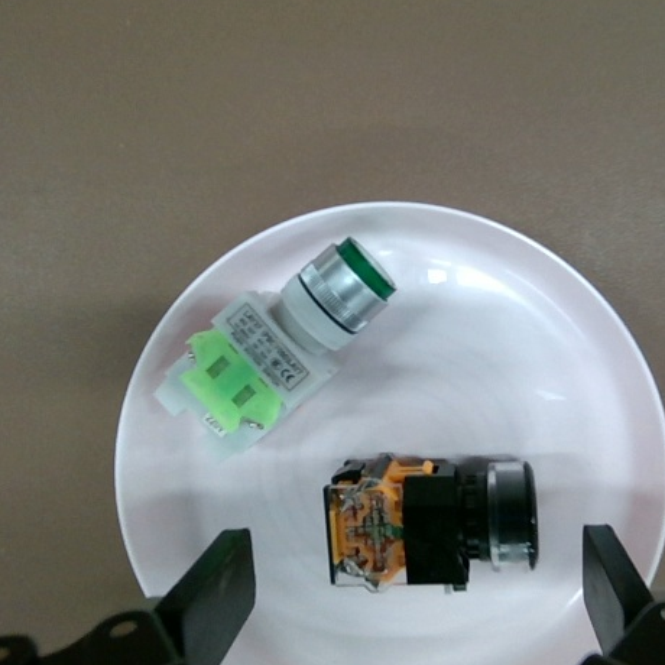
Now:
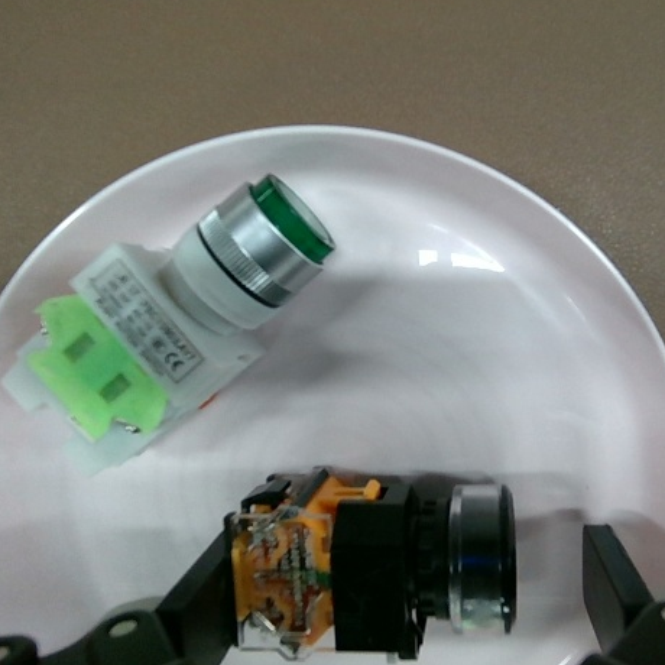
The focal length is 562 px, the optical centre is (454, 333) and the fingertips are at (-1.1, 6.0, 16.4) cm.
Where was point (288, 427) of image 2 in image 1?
[359, 423]
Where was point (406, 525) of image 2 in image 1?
[455, 492]
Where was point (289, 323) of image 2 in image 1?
[358, 344]
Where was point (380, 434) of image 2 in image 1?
[429, 426]
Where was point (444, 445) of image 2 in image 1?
[478, 433]
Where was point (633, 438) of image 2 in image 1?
[622, 427]
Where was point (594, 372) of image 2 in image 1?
[591, 376]
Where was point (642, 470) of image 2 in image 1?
[629, 452]
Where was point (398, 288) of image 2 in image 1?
[439, 315]
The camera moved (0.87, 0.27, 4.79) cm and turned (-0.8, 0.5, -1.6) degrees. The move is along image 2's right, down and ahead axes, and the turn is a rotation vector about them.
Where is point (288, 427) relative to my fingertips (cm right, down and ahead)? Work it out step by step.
Same point in image 1: (359, 423)
Lens distortion: small
With the camera's turn undone = (359, 423) rotated by (0.8, -0.5, 1.6) degrees = (352, 412)
Shift in x = 352 - 288 = 64 px
Pixels from centre = 352 - 454 = -102 px
Depth = (focal length * move right - pixels from centre * move ahead) / shift = (562 * 0.87 - (-102) * 4.79) / 64 = (488.94 - (-488.58)) / 64 = 977.52 / 64 = 15.3 cm
Right of the camera = (x - centre x) * depth / focal length = (288 - 454) * 15.3 / 562 = -4.5 cm
Down from the camera = (y - centre y) * depth / focal length = (427 - 333) * 15.3 / 562 = 2.6 cm
From the fingertips = (right, down, depth) - fingertips = (-4.5, 2.6, 15.3) - (-1.1, 6.0, 16.4) = (-3.4, -3.4, -1.1) cm
Would closing now pinch that exact spot? no
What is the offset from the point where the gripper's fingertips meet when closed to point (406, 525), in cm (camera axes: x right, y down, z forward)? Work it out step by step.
Same point in image 1: (455, 492)
Lens distortion: small
With the camera's turn undone = (455, 492) rotated by (0.8, -0.5, 1.6) degrees = (446, 483)
Shift in y = 483 - 525 = -42 px
Pixels from centre = 483 - 333 = 150 px
Depth = (focal length * move down - pixels from centre * move ahead) / shift = (562 * 0.27 - 150 * 4.79) / (-42) = (151.74 - 718.5) / (-42) = -566.76 / (-42) = 13.5 cm
Right of the camera = (x - centre x) * depth / focal length = (406 - 454) * 13.5 / 562 = -1.2 cm
Down from the camera = (y - centre y) * depth / focal length = (525 - 333) * 13.5 / 562 = 4.6 cm
From the fingertips = (right, down, depth) - fingertips = (-1.2, 4.6, 13.5) - (-1.1, 6.0, 16.4) = (-0.1, -1.4, -2.9) cm
Would closing now pinch that exact spot? maybe
